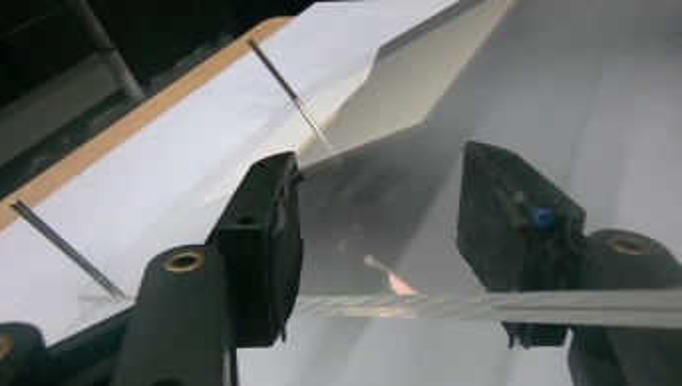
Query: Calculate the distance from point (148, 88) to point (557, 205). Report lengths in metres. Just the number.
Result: 2.407
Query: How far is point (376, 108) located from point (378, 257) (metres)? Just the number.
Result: 0.164
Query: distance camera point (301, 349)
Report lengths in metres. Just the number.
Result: 0.208
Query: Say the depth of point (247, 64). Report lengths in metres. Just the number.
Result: 0.516
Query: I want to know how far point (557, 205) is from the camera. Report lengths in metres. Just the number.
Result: 0.078
